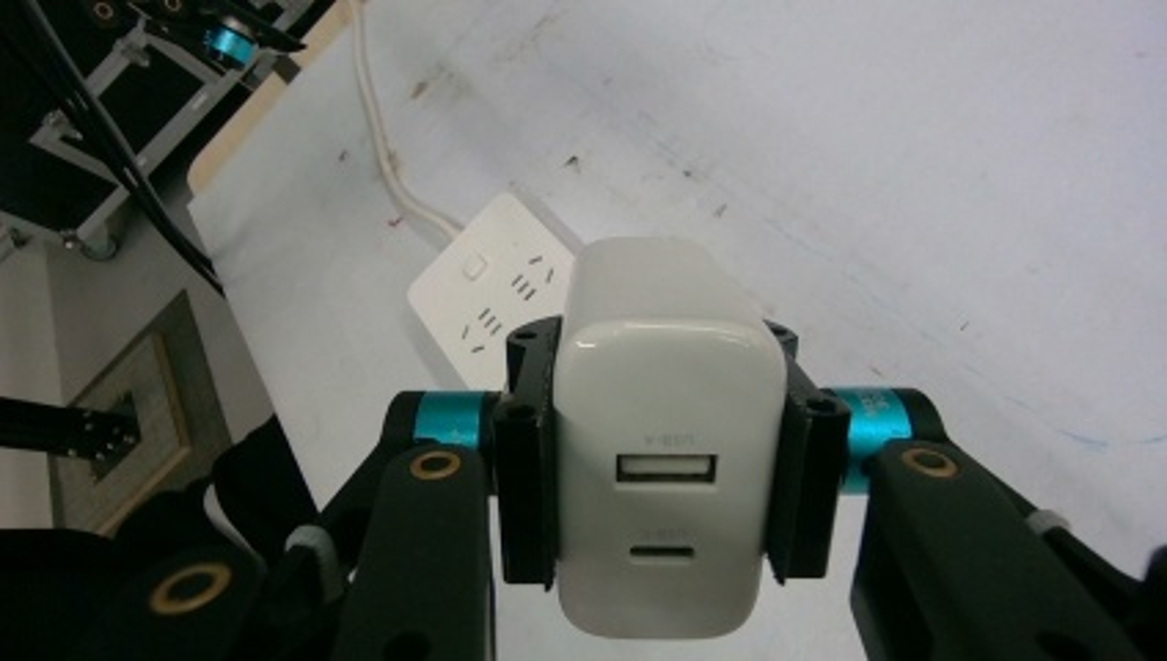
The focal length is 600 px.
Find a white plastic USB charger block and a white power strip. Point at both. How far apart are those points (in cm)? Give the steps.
White plastic USB charger block: pixel (670, 364), depth ≈ 7.7 cm
White power strip: pixel (491, 285), depth ≈ 32.2 cm
Gap in the image plane ≈ 6.7 cm
Depth gap = 32.2 − 7.7 = 24.5 cm
Straight-line distance = √(gap in the image plane² + depth gap²) = √(6.7² + 24.5²) = 25.4 cm
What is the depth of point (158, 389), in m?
1.683
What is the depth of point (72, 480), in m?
1.714
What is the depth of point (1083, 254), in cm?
23.7
